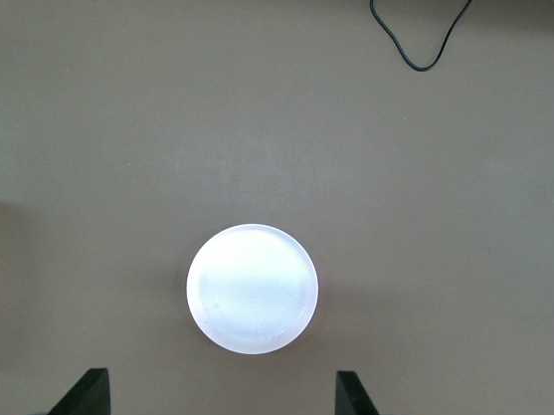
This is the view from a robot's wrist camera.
Prompt: Determine if the end effector, advanced 6 inches along its pointing direction, would still be short of the pink plate seen at x=253, y=288. True or false?
Response: true

Prompt: Does the pink plate seen at x=253, y=288 lie on the left-hand or right-hand side of the gripper?
Response: right

